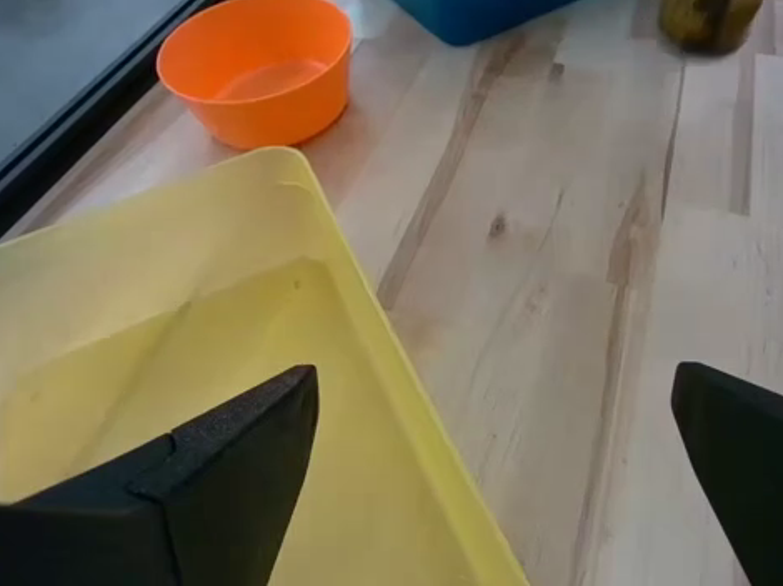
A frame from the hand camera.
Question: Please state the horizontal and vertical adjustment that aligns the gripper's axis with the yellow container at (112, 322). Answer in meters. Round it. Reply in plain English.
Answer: The sideways and vertical offset from the gripper's axis to the yellow container at (112, 322) is 0.18 m left and 0.05 m down.

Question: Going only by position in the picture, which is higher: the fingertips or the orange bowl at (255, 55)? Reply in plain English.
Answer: The orange bowl at (255, 55) is higher in the picture.

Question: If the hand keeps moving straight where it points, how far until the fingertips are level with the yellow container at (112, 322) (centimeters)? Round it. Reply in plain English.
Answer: For the fingertips to be even with the yellow container at (112, 322), the arm must advance 15 cm.

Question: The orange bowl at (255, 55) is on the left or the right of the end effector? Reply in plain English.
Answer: In this image, the orange bowl at (255, 55) sits on the gripper's left.

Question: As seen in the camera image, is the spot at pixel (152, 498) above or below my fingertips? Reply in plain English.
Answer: In the camera image, the spot at pixel (152, 498) is below the fingertips.

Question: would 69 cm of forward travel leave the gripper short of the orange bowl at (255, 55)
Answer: nope

